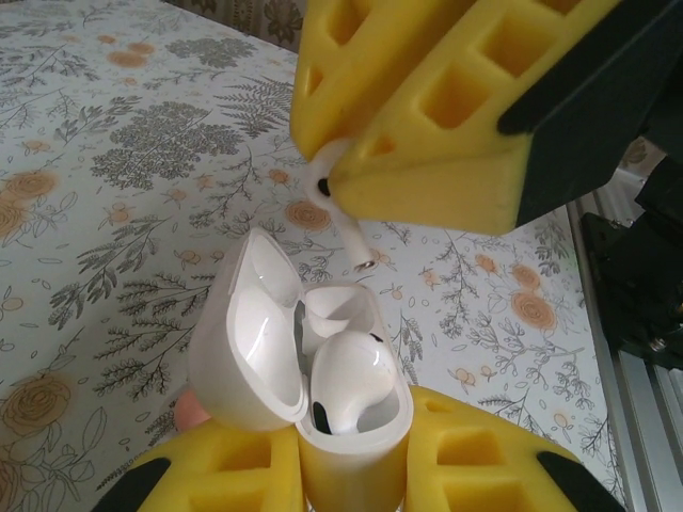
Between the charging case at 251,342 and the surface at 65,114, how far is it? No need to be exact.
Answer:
40 centimeters
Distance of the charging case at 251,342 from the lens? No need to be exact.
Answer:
7 centimeters
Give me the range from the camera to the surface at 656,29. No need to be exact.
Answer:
6 centimeters
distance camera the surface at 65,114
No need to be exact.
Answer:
36 centimeters
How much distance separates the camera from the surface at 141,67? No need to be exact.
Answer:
46 centimeters
